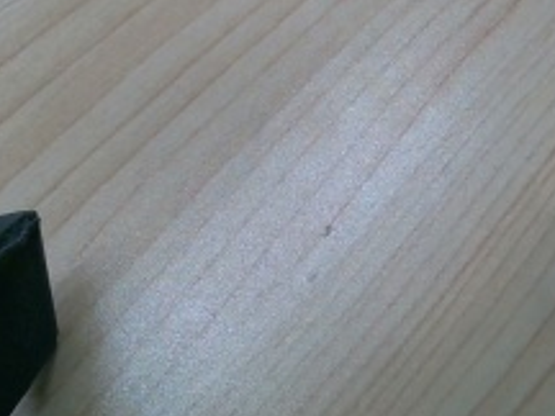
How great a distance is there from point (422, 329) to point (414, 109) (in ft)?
0.153

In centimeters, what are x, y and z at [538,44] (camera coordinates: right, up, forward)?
(5.8, 3.6, 12.4)

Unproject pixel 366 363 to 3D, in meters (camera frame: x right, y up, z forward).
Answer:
(0.015, -0.027, 0.095)

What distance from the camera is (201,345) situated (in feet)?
0.317

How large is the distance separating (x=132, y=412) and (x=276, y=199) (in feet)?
0.151

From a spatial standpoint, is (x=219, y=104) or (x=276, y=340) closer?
(x=276, y=340)

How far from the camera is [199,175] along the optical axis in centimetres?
11.0

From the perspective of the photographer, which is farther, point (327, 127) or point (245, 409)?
point (327, 127)

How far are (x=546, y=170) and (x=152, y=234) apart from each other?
0.078 meters

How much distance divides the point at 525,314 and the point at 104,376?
0.075 meters

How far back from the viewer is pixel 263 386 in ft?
0.307

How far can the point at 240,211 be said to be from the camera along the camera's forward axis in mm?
107

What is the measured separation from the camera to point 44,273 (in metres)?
0.083

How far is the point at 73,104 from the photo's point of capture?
11.8 centimetres

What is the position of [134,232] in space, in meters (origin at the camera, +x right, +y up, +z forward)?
(-0.027, -0.005, 0.105)

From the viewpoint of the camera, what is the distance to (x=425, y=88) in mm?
119

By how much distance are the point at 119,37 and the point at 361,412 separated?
0.305 ft

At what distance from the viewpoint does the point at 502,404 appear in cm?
9.2

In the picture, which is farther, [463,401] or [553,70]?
[553,70]

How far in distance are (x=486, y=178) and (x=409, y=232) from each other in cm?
2.0

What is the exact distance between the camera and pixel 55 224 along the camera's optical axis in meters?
0.106
